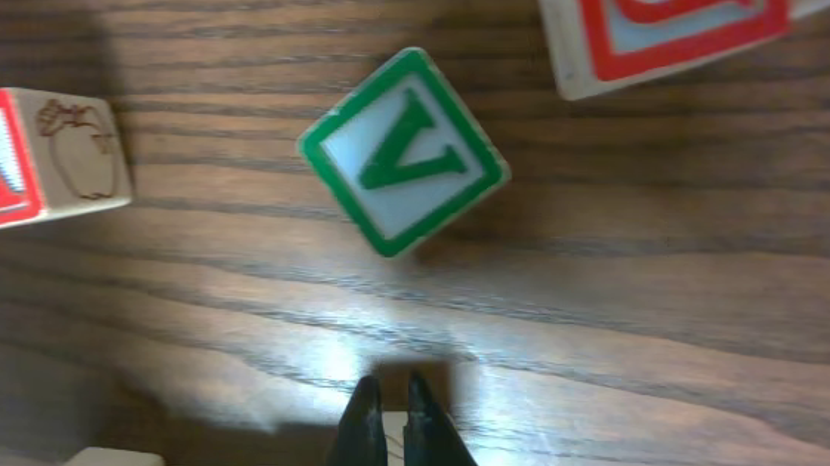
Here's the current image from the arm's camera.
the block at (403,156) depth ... 89 millimeters
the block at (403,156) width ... 29 millimeters
